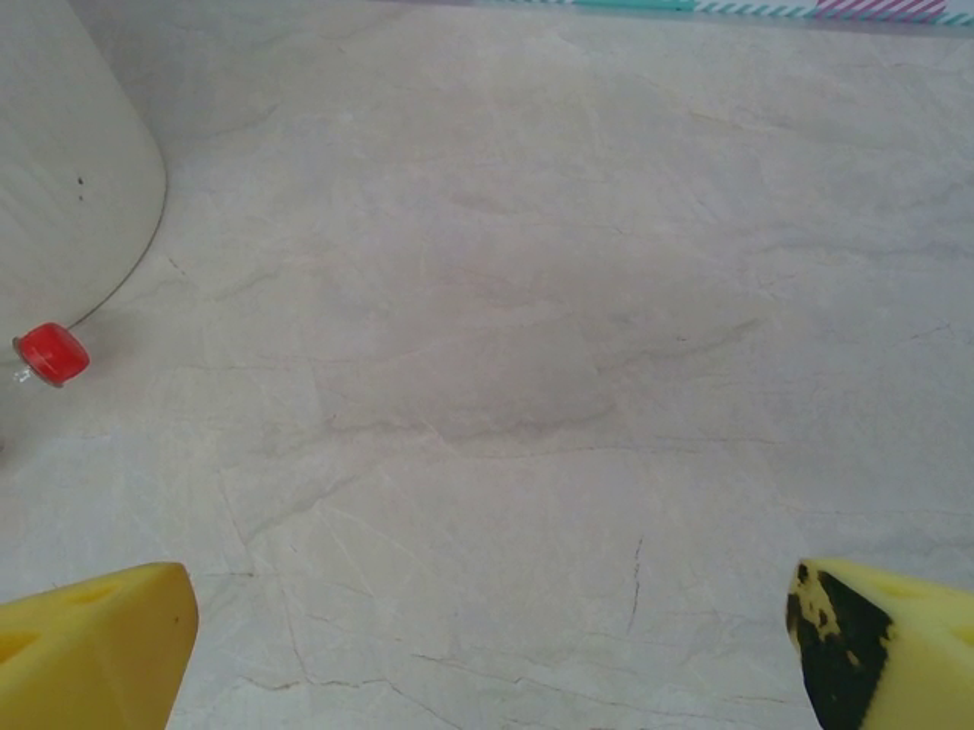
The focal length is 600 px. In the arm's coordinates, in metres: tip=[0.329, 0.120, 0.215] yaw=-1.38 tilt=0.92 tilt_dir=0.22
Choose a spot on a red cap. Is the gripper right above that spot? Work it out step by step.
Red cap: at (50, 352)
Going straight down, the gripper lands at: (504, 637)
Gap right in the picture ≈ -0.226 m
Gap up in the picture ≈ 0.131 m
Picture right, in the arm's axes = (cos(yaw), sin(yaw)) = (cos(-1.38), sin(-1.38)) = (0.190, -0.982)
Picture up, in the arm's axes = (-sin(yaw), cos(yaw)) = (0.982, 0.190)
Move = gap right × picture right + gap up × picture up = -0.226 × (0.190, -0.982) + 0.131 × (0.982, 0.190) = (0.086, 0.247) m
Goal = tip + move = (0.329, 0.120) + (0.086, 0.247) = (0.415, 0.367) m
Distance to move = √(0.086² + 0.247²) = 0.262 m
Lined up (within 0.02 m)? 0.262 ≥ 0.02, so no
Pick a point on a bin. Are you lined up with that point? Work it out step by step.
Bin: at (76, 183)
Going straight down, the gripper lands at: (504, 637)
Gap right in the picture ≈ -0.214 m
Gap up in the picture ≈ 0.211 m
Picture right, in the arm's axes = (cos(yaw), sin(yaw)) = (cos(-1.38), sin(-1.38)) = (0.190, -0.982)
Picture up, in the arm's axes = (-sin(yaw), cos(yaw)) = (0.982, 0.190)
Move = gap right × picture right + gap up × picture up = -0.214 × (0.190, -0.982) + 0.211 × (0.982, 0.190) = (0.167, 0.250) m
Goal = tip + move = (0.329, 0.120) + (0.167, 0.250) = (0.496, 0.370) m
Distance to move = √(0.167² + 0.250²) = 0.301 m
Lined up (within 0.02 m)? 0.301 ≥ 0.02, so no
